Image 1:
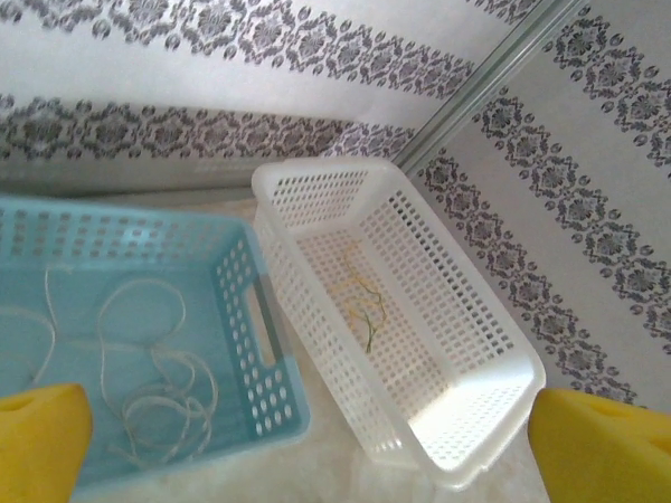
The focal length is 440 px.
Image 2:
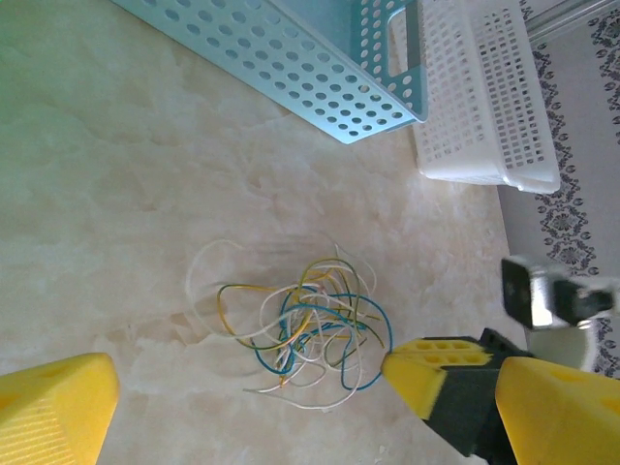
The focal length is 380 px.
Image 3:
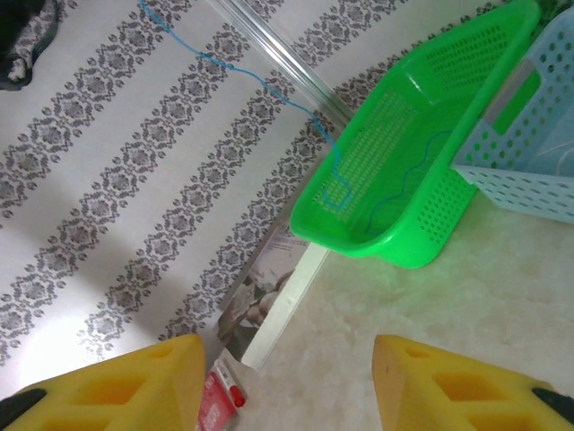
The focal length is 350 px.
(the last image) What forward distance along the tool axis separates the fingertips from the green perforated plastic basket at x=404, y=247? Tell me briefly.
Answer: Estimated 0.259 m.
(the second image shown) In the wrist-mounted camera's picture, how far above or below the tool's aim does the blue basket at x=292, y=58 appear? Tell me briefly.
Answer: Just 0.067 m up.
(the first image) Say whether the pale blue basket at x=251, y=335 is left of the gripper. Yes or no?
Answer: Yes
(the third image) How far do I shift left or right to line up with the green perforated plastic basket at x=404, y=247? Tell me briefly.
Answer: 0.126 m to the right.
